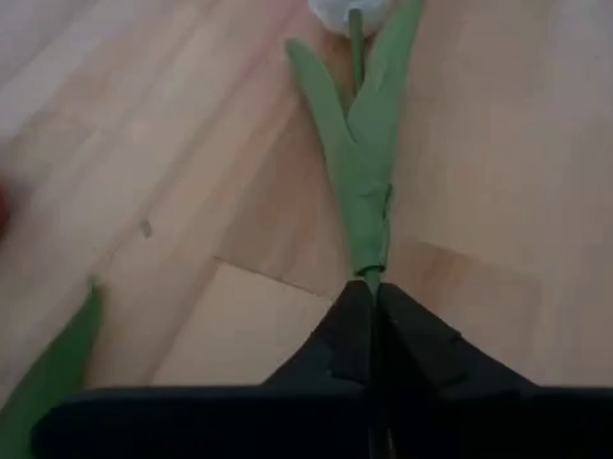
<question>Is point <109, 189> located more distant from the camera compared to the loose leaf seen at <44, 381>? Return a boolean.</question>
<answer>true</answer>
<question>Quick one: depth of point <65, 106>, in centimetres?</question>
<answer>16.2</answer>
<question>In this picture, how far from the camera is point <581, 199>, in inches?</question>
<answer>4.7</answer>
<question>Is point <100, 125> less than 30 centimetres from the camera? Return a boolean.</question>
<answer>true</answer>
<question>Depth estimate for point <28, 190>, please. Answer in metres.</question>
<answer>0.143</answer>
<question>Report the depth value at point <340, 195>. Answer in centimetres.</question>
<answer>11.7</answer>
